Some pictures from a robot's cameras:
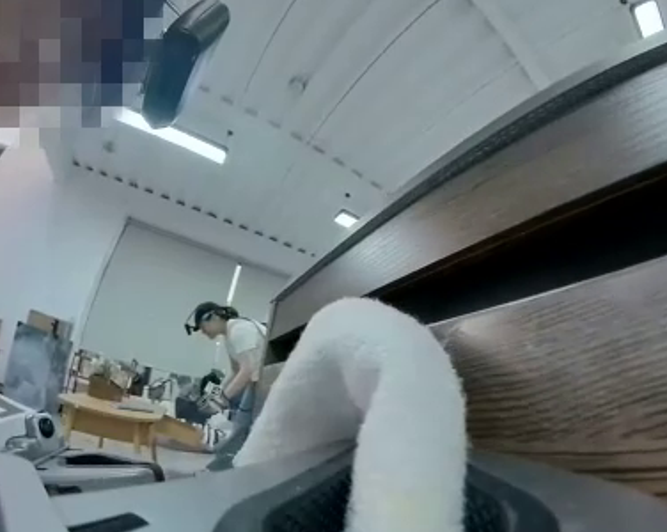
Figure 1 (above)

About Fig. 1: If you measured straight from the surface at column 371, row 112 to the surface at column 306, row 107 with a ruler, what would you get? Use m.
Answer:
roughly 0.60m
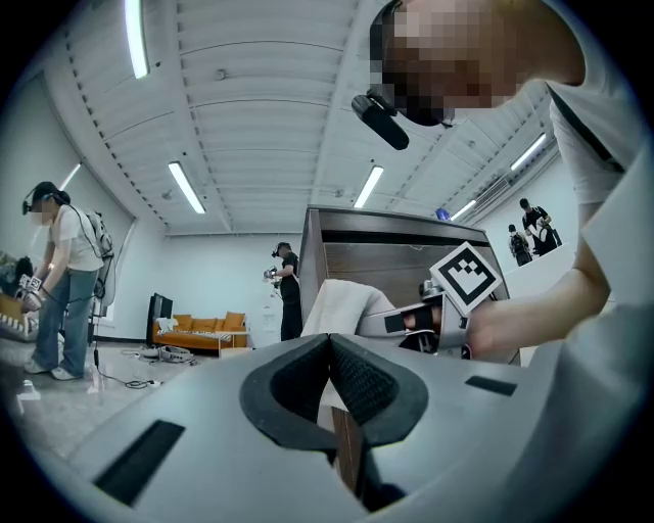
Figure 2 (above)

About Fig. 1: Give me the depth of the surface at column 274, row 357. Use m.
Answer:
roughly 0.31m
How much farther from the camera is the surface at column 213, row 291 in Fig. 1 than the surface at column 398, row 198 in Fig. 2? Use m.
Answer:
0.93m
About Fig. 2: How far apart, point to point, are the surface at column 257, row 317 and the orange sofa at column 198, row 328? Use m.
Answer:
roughly 1.23m
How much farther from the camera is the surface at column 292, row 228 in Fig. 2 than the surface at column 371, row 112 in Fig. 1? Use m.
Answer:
1.61m
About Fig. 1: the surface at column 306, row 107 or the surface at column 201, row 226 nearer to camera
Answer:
the surface at column 306, row 107
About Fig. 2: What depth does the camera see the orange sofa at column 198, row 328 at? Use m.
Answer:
roughly 2.38m
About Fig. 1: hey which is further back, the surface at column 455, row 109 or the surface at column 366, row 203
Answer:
the surface at column 366, row 203
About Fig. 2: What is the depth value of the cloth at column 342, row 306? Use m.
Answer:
roughly 0.18m
